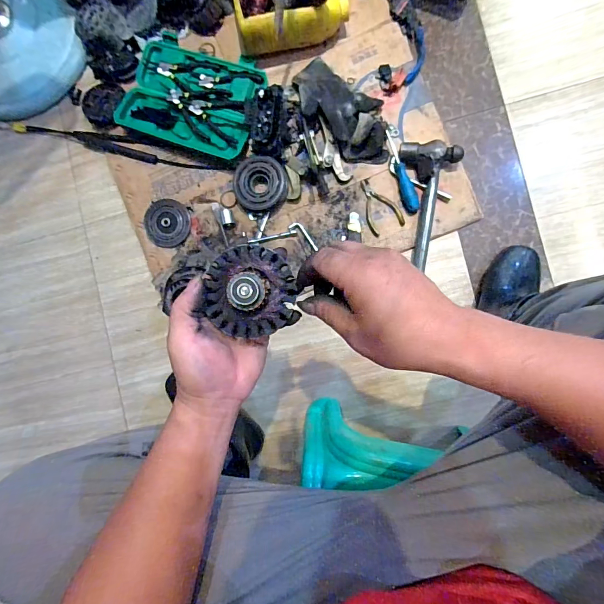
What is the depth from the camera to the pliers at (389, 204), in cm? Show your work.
Edge pixels: (361, 180), (404, 225)
Actual size across the view ≈ 13.0 cm
Size in pixels = sqrt((404 - 361)^2 + (225 - 180)^2) = 62 px
Focal length ≈ 360 px
Depth = focal length * actual size / size in pixels = 360 * 13.0 / 62 = 75.5 cm
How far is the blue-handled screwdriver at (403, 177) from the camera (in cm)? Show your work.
Edge pixels: (388, 127), (414, 214)
Actual size across the view ≈ 18.7 cm
Size in pixels = sqrt((414 - 388)^2 + (214 - 127)^2) = 91 px
Depth = focal length * actual size / size in pixels = 360 * 18.7 / 91 = 74.0 cm
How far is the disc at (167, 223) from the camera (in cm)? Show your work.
Edge pixels: (168, 199), (168, 248)
Actual size across the view ≈ 11.3 cm
Size in pixels = 248 - 199 = 49 px
Depth = focal length * actual size / size in pixels = 360 * 11.3 / 49 = 83.0 cm
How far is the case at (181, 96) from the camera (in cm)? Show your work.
Edge pixels: (126, 94), (247, 141)
Actual size across the view ≈ 29.2 cm
Size in pixels = sqrt((247 - 126)^2 + (141 - 94)^2) = 130 px
Depth = focal length * actual size / size in pixels = 360 * 29.2 / 130 = 80.9 cm
